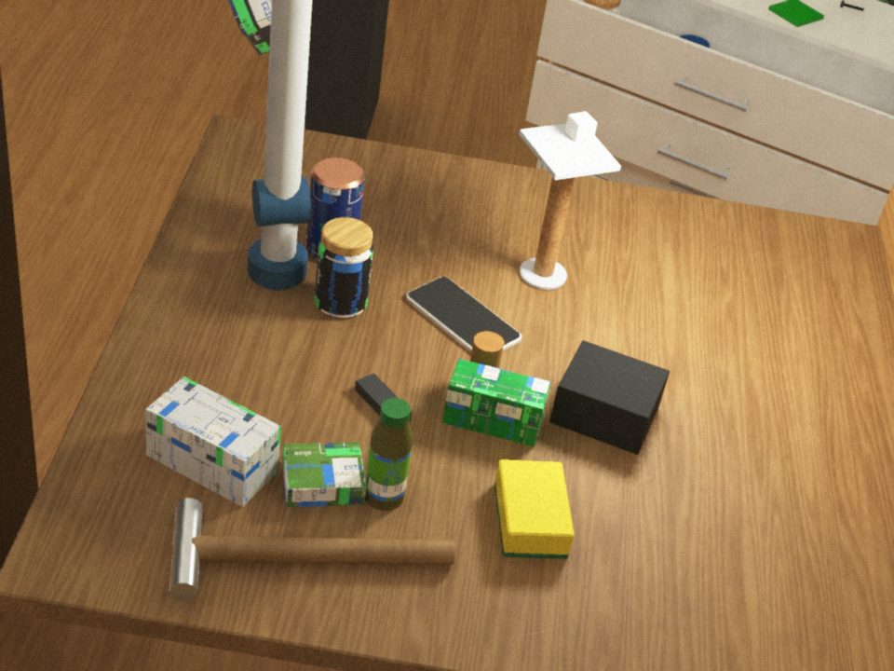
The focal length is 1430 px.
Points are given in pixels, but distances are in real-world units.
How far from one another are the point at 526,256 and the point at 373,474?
19.83 inches

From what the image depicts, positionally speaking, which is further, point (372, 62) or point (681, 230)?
point (372, 62)

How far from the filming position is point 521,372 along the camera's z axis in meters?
1.699

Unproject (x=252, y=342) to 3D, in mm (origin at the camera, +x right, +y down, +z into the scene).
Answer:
(-229, 8, 1681)

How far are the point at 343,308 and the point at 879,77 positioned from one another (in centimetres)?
157.3

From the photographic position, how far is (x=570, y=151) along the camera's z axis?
5.623 feet

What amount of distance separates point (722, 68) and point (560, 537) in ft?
4.933

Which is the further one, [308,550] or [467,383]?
[467,383]

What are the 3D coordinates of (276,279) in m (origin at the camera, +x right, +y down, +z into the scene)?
(-0.209, -0.069, 1.744)

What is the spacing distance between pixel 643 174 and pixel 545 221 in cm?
139.0

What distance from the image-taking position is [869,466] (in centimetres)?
164.9

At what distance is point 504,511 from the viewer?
148.1cm

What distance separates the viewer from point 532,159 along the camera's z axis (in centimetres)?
379.9

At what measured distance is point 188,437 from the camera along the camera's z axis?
4.808 feet

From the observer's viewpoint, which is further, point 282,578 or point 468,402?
point 468,402

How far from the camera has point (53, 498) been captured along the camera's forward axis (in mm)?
1461

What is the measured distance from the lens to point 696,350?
5.808ft
